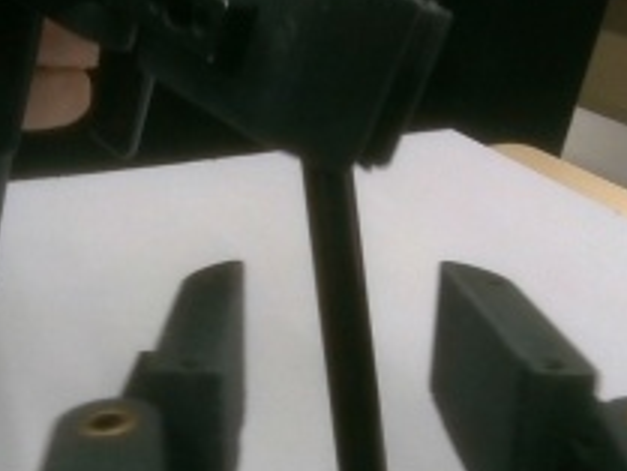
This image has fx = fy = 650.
Input: Please tell me the depth of the surface at (391,265) as seen from the camera. Report lengths in centimetres. Reply in plain English.
Output: Approximately 39.6 centimetres.
Input: In terms of distance to the camera, which is greater: the surface at (49,316) or the surface at (601,79)? Reply in plain English.
Output: It would be the surface at (601,79).
Input: State how much farther from the camera the surface at (430,274) is than the surface at (10,298). Report lengths in centimetres. Reply in plain English.
Output: 5.7 centimetres behind.
Input: Distance of the surface at (4,433) from the lens? Report lengths in centimetres. Reply in plain English.
Output: Somewhere near 25.3 centimetres.
Input: If you stretched a string from the surface at (49,316) straight to the surface at (49,397), how long would it be? Report lengths in centimetres. Reply in plain English.
Output: approx 6.3 centimetres
Input: What is the depth value of the surface at (49,397)? Report lengths in centimetres. Reply in plain English.
Output: 27.3 centimetres from the camera.
